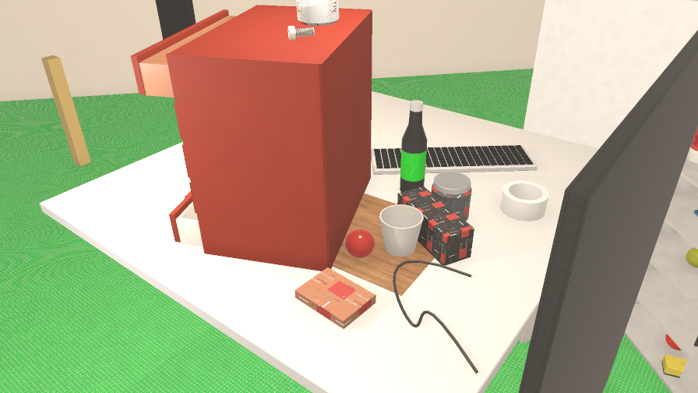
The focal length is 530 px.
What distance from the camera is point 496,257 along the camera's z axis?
109.9 centimetres

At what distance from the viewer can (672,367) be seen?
183.1 cm

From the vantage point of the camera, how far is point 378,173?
140.3 cm

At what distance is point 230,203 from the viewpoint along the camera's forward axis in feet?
3.402

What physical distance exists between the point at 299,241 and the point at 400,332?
0.871 feet

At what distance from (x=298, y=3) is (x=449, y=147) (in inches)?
25.11

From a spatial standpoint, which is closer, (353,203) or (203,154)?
(203,154)

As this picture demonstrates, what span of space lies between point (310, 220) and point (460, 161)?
22.60 inches

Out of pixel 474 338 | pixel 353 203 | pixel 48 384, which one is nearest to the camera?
pixel 474 338

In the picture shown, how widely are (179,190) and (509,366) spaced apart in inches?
51.39

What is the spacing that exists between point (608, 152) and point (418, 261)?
0.633 meters

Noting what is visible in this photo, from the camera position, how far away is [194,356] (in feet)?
6.440

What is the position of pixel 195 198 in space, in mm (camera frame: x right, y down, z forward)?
(-304, 4, 1052)

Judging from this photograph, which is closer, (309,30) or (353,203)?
(309,30)

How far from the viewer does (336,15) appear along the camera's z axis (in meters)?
1.064

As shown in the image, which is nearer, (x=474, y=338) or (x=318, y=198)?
(x=474, y=338)

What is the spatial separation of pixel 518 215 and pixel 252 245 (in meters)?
0.599

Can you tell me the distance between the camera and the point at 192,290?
3.364ft

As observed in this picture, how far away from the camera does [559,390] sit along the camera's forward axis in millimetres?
682

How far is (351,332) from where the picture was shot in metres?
0.926

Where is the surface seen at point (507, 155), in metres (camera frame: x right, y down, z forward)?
(0.433, -0.112, 1.455)

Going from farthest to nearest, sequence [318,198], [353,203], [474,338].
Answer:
[353,203], [318,198], [474,338]

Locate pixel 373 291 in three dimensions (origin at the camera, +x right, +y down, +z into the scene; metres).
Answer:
(0.047, 0.181, 1.016)
